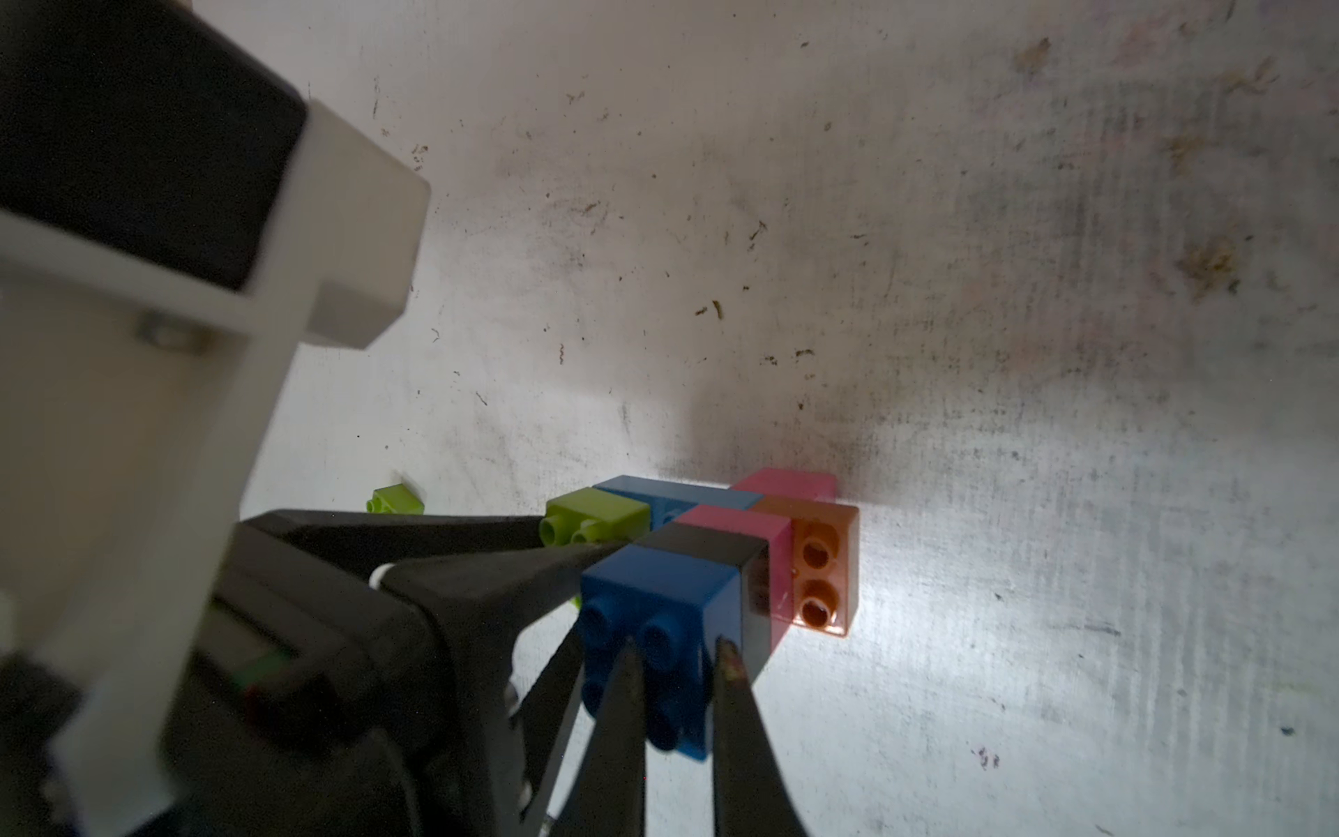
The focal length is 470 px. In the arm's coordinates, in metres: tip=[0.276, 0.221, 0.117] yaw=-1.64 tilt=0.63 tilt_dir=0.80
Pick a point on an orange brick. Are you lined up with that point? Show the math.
Orange brick: at (825, 553)
Going straight down, the gripper lands at: (683, 676)
Gap right in the picture ~ 0.015 m
Gap up in the picture ~ 0.007 m
Picture right, in the arm's axes = (cos(yaw), sin(yaw)) = (cos(-1.64), sin(-1.64)) = (-0.069, -0.998)
Picture up, in the arm's axes = (-sin(yaw), cos(yaw)) = (0.998, -0.069)
Move = gap right * picture right + gap up * picture up = 0.015 * (-0.069, -0.998) + 0.007 * (0.998, -0.069) = (0.006, -0.015) m
Goal = tip + move = (0.276, 0.221) + (0.006, -0.015) = (0.282, 0.206) m
Distance to move = sqrt(0.006**2 + (-0.015)**2) = 0.016 m
Lined up (within 0.02 m)? 0.016 < 0.02, so yes
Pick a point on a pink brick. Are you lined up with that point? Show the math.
Pink brick: at (769, 527)
Going straight down, the gripper lands at: (683, 676)
Gap right in the picture ~ 0.002 m
Gap up in the picture ~ 0.016 m
Picture right, in the arm's axes = (cos(yaw), sin(yaw)) = (cos(-1.64), sin(-1.64)) = (-0.069, -0.998)
Picture up, in the arm's axes = (-sin(yaw), cos(yaw)) = (0.998, -0.069)
Move = gap right * picture right + gap up * picture up = 0.002 * (-0.069, -0.998) + 0.016 * (0.998, -0.069) = (0.016, -0.003) m
Goal = tip + move = (0.276, 0.221) + (0.016, -0.003) = (0.292, 0.218) m
Distance to move = sqrt(0.016**2 + (-0.003)**2) = 0.016 m
Lined up (within 0.02 m)? 0.016 < 0.02, so yes
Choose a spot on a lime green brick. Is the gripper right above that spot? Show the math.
Lime green brick: at (588, 515)
Going straight down, the gripper lands at: (683, 676)
Gap right in the picture ~ -0.065 m
Gap up in the picture ~ 0.010 m
Picture right, in the arm's axes = (cos(yaw), sin(yaw)) = (cos(-1.64), sin(-1.64)) = (-0.069, -0.998)
Picture up, in the arm's axes = (-sin(yaw), cos(yaw)) = (0.998, -0.069)
Move = gap right * picture right + gap up * picture up = -0.065 * (-0.069, -0.998) + 0.010 * (0.998, -0.069) = (0.014, 0.064) m
Goal = tip + move = (0.276, 0.221) + (0.014, 0.064) = (0.290, 0.285) m
Distance to move = sqrt(0.014**2 + 0.064**2) = 0.066 m
Lined up (within 0.02 m)? 0.066 >= 0.02, so no
